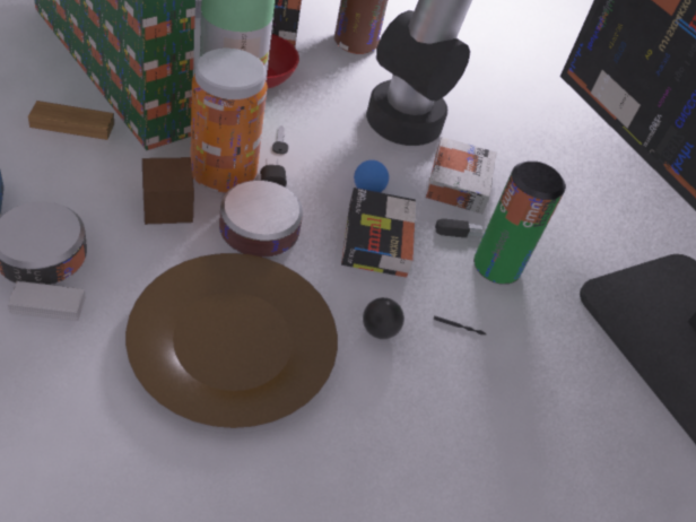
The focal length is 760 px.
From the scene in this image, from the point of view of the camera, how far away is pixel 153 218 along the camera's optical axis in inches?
30.35

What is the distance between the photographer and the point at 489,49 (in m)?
1.11

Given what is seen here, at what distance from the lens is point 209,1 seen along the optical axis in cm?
75.7

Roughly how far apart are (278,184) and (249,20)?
6.71 inches

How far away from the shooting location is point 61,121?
83.2 cm

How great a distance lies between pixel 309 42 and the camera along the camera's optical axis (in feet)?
3.44

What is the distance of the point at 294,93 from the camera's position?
965 millimetres

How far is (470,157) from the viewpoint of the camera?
893 millimetres

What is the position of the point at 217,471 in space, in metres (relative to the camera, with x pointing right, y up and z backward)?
(-0.106, -0.170, -0.619)

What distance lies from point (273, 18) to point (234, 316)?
449mm

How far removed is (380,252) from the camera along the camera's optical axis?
0.77m

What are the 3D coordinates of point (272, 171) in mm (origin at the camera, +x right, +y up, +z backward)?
(-83, 99, -831)

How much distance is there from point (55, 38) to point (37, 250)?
0.40 metres

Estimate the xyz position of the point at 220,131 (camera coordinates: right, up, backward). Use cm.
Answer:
(-12.8, 13.0, -75.5)

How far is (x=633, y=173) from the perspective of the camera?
0.97 metres

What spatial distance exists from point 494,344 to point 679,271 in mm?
254

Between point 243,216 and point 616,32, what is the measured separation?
1.400ft
